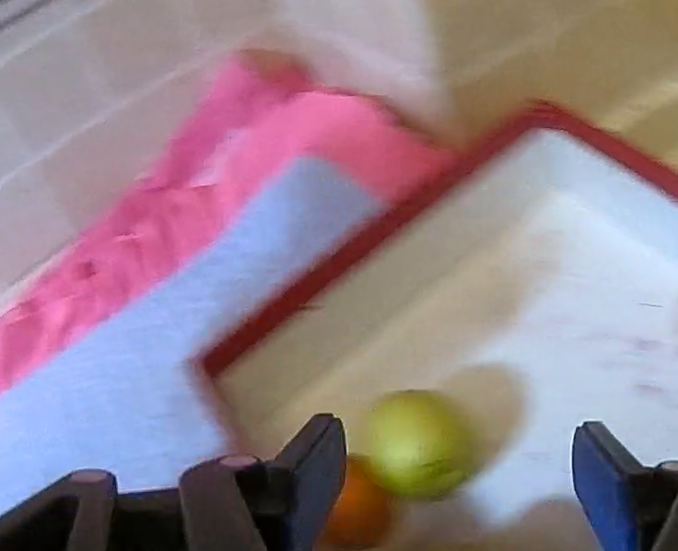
Prompt: Where in the image do you see a green apple, and how far from the camera (in inches)?
Response: (419, 442), 10.9 in

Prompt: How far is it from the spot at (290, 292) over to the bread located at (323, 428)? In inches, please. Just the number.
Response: No bread in this image

Prompt: Could you check if the spot at (554, 158) is closer to the camera than 34 in? Write 1 for yes and 0 for no.
Response: 1

Prompt: How far from the camera would you say the orange is? In inches, please. Just the number.
Response: 11.0

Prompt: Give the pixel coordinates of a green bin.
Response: Not visible

